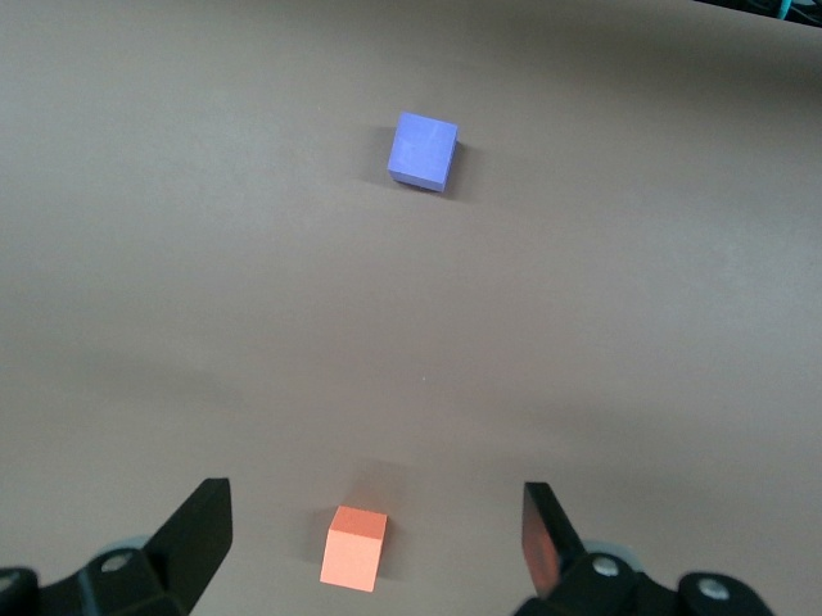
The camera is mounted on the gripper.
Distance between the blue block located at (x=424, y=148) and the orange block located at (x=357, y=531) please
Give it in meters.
0.42
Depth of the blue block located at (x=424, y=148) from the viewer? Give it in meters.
0.50
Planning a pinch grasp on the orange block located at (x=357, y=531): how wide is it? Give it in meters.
0.06
